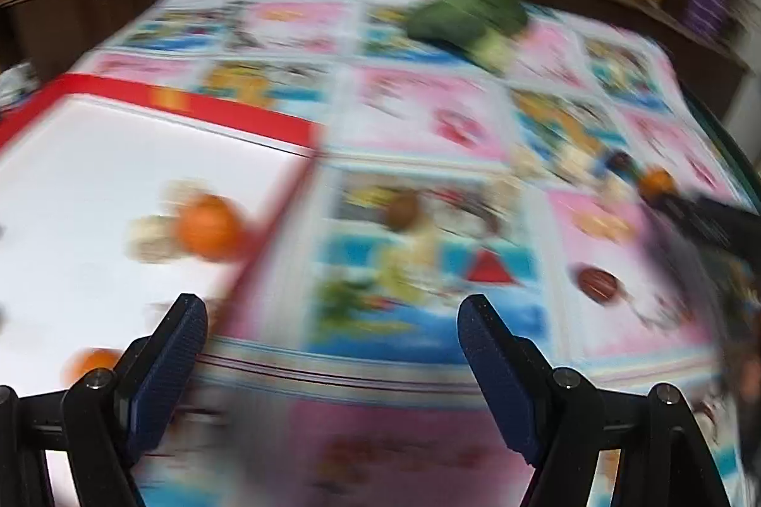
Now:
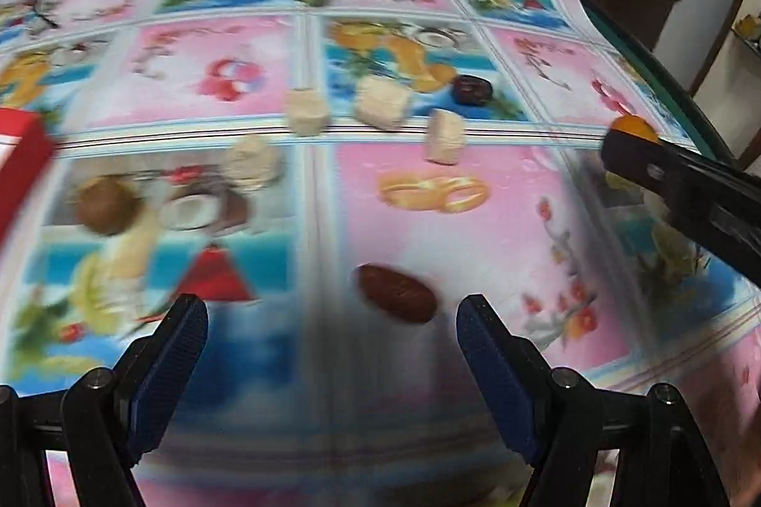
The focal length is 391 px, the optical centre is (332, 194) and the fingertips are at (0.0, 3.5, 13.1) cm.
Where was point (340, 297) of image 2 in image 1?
[566, 286]
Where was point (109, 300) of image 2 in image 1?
[416, 280]
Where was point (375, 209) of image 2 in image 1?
[577, 235]
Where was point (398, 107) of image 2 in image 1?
[588, 170]
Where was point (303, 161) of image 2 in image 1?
[528, 198]
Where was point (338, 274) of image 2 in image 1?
[562, 273]
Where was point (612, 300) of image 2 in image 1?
[702, 306]
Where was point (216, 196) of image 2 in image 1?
[477, 214]
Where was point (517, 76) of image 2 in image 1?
[642, 151]
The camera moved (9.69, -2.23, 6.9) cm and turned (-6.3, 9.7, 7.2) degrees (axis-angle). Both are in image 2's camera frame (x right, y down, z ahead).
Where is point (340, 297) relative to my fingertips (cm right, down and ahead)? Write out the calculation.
In image 1: (566, 286)
Lens distortion: too large to triangulate
Depth ≈ 13.7 cm
Right of the camera = (x − centre x) × depth / focal length = (340 − 332) × 13.7 / 391 = 0.3 cm
Down from the camera = (y − centre y) × depth / focal length = (297 − 194) × 13.7 / 391 = 3.6 cm
From the fingertips = (right, down, depth) − fingertips = (0.3, 3.6, 13.7) − (0.0, 3.5, 13.1) = (0.3, 0.1, 0.6) cm
Between the fingers? maybe
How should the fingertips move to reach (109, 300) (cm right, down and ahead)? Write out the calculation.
In image 1: (416, 280)
Lens distortion: too large to triangulate
Depth ≈ 12.9 cm
Right of the camera ≈ -8.6 cm
Down from the camera ≈ 4.1 cm
From the fingertips = (right, down, depth) − fingertips = (-8.6, 4.1, 12.9) − (0.0, 3.5, 13.1) = (-8.6, 0.6, -0.2) cm
Between the fingers? no
